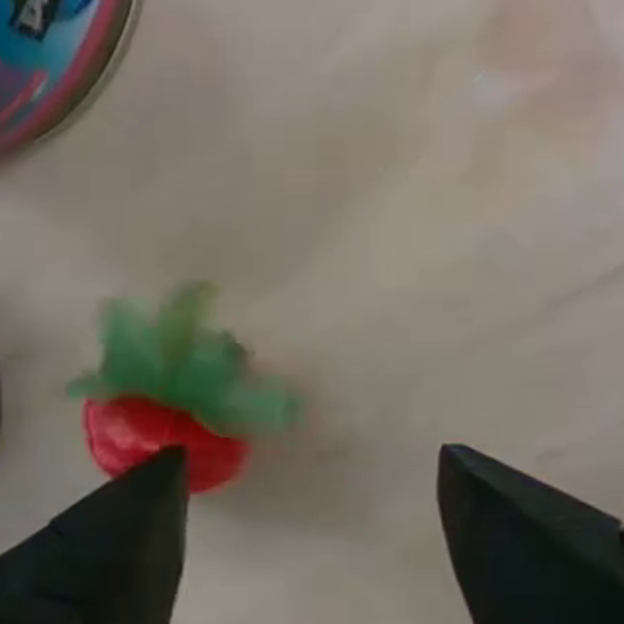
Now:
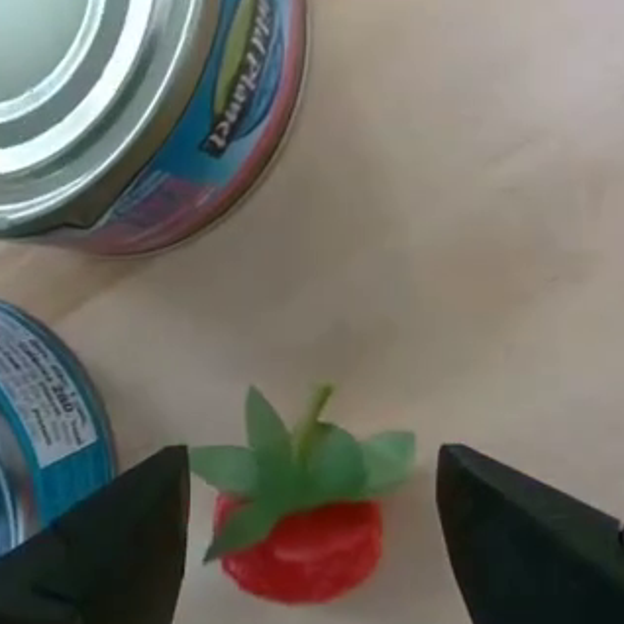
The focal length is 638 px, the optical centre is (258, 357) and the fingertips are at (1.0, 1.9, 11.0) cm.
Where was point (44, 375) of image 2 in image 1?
out of view
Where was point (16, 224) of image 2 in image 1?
out of view
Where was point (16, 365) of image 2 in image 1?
out of view
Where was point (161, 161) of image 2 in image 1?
out of view
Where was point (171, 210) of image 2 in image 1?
[4, 100]
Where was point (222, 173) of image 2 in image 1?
[51, 60]
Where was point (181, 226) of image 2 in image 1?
[26, 121]
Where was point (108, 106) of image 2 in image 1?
out of view
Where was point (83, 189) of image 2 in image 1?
out of view
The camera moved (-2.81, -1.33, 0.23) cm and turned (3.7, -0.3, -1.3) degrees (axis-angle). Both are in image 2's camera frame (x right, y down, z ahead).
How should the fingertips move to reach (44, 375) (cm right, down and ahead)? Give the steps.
Match in image 1: out of view, so can't triangulate
Estimated depth ~ 13.5 cm
Right of the camera = (x - centre x) * depth / focal length = (44 - 258) * 13.5 / 638 = -4.5 cm
Down from the camera = (y - centre y) * depth / focal length = (375 - 357) * 13.5 / 638 = 0.4 cm
From the fingertips = (right, down, depth) - fingertips = (-4.5, 0.4, 13.5) - (1.0, 1.9, 11.0) = (-5.5, -1.5, 2.5) cm
Would closing now pinch that exact spot? no
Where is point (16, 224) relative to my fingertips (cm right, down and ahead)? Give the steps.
Match in image 1: out of view, so can't triangulate
Estimated depth ~ 9.8 cm
Right of the camera = (x - centre x) * depth / focal length = (16 - 258) * 9.8 / 638 = -3.7 cm
Down from the camera = (y - centre y) * depth / focal length = (224 - 357) * 9.8 / 638 = -2.0 cm
From the fingertips = (right, down, depth) - fingertips = (-3.7, -2.0, 9.8) - (1.0, 1.9, 11.0) = (-4.7, -3.9, -1.2) cm
Would closing now pinch that exact spot? no
